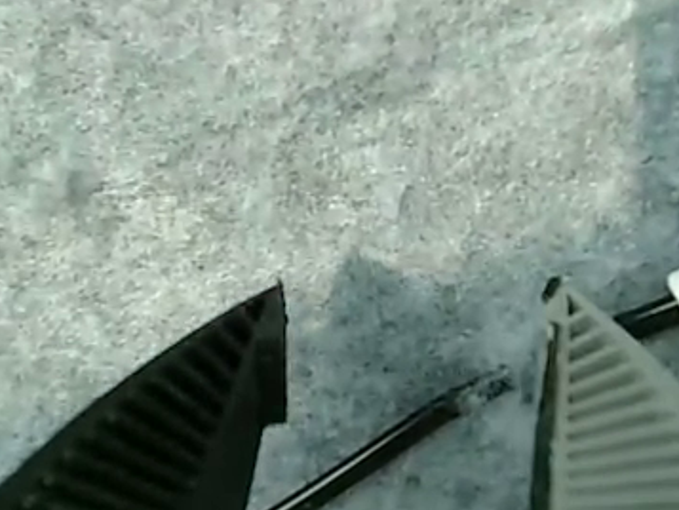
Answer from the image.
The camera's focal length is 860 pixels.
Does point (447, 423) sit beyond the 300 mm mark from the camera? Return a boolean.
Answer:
False
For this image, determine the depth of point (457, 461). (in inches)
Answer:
Somewhere near 6.4 in.
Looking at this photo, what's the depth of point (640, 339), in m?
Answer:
Approximately 0.147 m.
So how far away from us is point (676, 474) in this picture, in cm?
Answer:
I'd estimate 8.8 cm.
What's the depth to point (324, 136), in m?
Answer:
Point (324, 136) sits about 0.133 m away.
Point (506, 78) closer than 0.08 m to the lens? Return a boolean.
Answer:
False
